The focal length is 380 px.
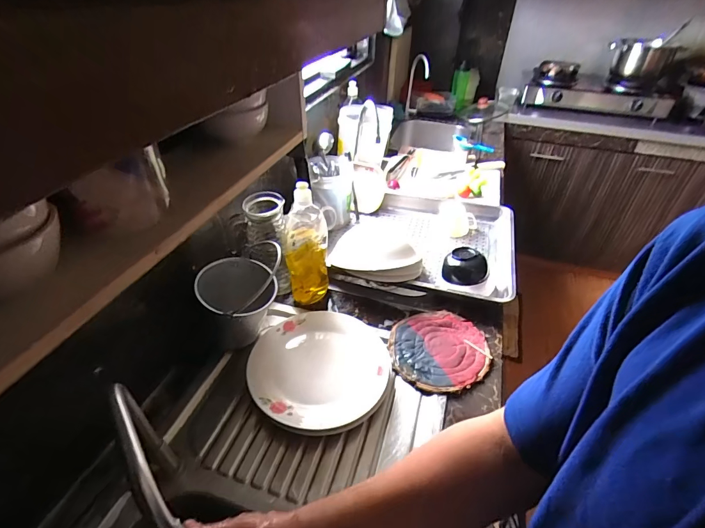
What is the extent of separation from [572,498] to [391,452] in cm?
37.2

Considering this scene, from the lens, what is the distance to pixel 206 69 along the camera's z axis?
0.61 meters

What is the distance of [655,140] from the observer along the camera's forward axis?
5.693 feet

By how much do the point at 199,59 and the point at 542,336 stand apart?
1.80m

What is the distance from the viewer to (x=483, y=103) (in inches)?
73.89

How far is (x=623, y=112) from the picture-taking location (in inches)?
70.29

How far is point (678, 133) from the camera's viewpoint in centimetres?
172.3

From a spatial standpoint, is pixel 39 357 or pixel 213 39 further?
pixel 213 39

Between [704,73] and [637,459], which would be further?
[704,73]

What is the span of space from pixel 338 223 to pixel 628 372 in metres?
0.86

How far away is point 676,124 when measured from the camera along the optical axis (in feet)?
5.77

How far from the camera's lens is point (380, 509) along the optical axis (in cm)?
37.8

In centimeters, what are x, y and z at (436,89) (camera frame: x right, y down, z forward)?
(43.2, -89.8, 192.9)

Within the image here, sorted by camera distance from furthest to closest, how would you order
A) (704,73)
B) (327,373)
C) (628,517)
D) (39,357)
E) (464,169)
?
1. (704,73)
2. (464,169)
3. (327,373)
4. (39,357)
5. (628,517)

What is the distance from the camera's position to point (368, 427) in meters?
0.59

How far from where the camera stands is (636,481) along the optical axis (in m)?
0.20

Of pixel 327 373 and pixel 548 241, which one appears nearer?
pixel 327 373

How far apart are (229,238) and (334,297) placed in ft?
0.86

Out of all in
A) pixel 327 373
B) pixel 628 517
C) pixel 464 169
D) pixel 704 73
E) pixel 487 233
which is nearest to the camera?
pixel 628 517

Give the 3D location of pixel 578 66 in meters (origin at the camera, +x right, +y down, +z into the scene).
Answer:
(1.139, -0.994, 1.893)

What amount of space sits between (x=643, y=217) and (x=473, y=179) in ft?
4.06

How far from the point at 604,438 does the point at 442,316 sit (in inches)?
22.75

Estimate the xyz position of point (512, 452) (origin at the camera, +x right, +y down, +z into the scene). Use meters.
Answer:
(0.155, 0.183, 0.365)
